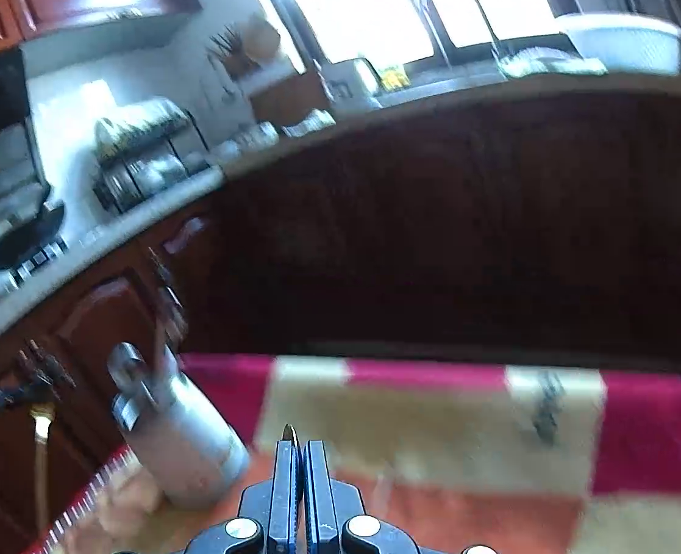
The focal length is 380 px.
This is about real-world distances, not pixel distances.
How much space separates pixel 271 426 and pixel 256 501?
1.083ft

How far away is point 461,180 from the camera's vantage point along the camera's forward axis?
86.5 cm

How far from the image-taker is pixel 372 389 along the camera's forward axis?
1.133ft

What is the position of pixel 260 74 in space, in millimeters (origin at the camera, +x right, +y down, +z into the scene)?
(-326, -953, 1532)

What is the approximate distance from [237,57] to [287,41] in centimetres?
25.1

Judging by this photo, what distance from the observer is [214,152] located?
1454 millimetres

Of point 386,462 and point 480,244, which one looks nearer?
point 386,462

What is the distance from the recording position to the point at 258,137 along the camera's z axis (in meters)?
1.331

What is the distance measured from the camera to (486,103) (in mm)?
735

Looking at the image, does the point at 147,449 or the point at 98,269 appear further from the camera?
the point at 98,269

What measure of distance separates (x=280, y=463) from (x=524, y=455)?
23.5 centimetres

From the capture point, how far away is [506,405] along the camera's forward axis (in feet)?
0.898

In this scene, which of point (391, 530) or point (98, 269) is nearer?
point (391, 530)

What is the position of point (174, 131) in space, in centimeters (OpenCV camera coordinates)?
(-68.3, -66.9, 144.5)

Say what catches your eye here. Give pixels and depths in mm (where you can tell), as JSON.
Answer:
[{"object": "white utensil holder", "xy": [190, 443], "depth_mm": 309}, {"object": "gold fork", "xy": [42, 461]}, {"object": "patterned cloth", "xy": [440, 443], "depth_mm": 289}, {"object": "stove", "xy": [37, 260], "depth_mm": 858}]

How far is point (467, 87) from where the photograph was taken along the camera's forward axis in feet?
2.402

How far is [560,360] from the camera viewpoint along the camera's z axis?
94.9 cm

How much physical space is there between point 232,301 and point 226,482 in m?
0.903
